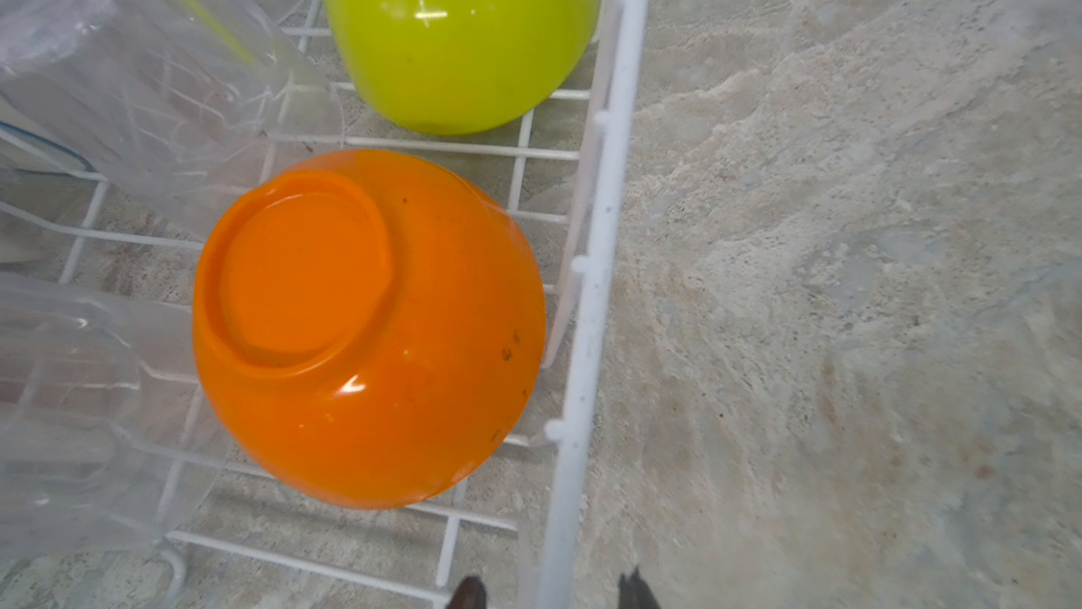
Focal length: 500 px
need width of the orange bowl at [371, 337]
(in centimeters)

9.9cm

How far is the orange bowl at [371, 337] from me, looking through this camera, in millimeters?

128mm

